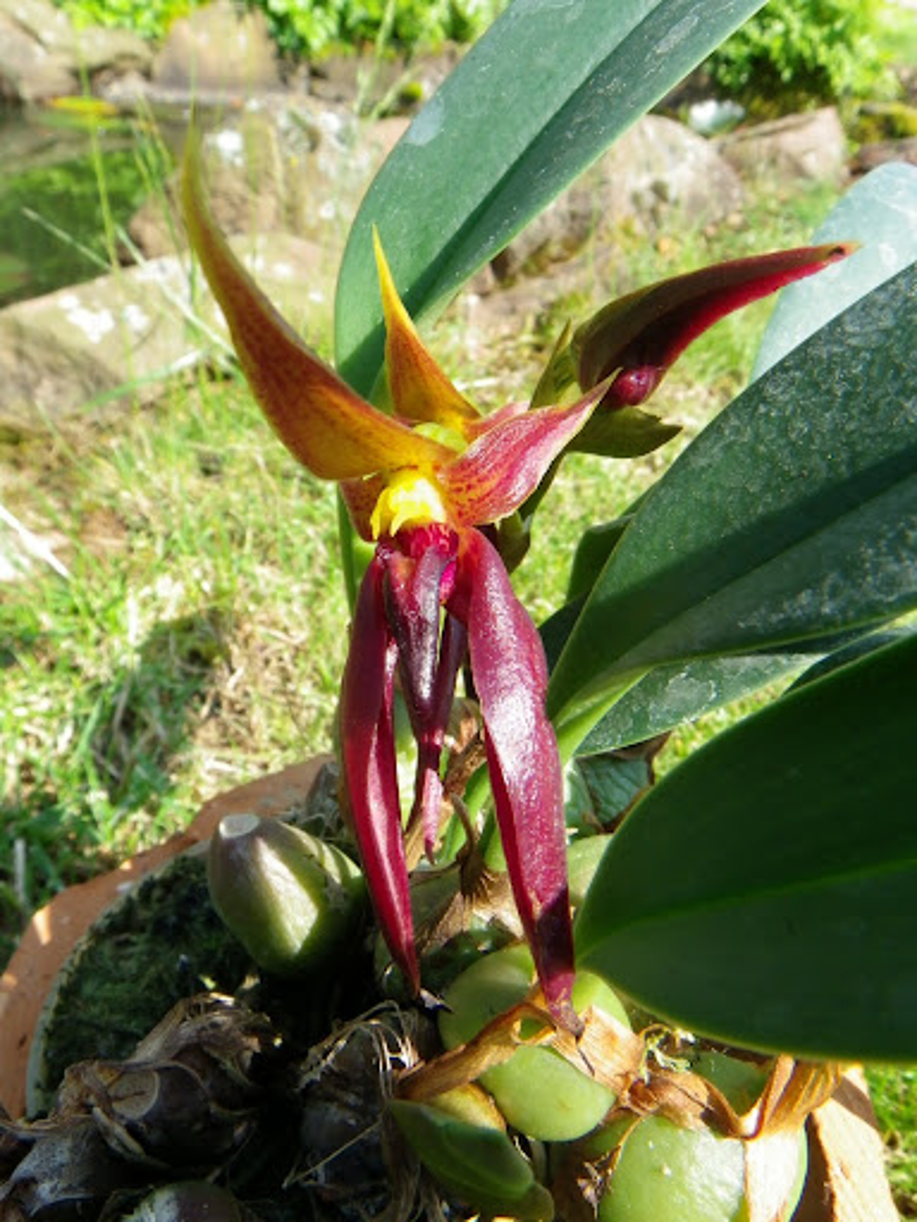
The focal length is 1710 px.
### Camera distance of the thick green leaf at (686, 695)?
34.3 centimetres.

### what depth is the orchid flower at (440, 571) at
28.0 centimetres.

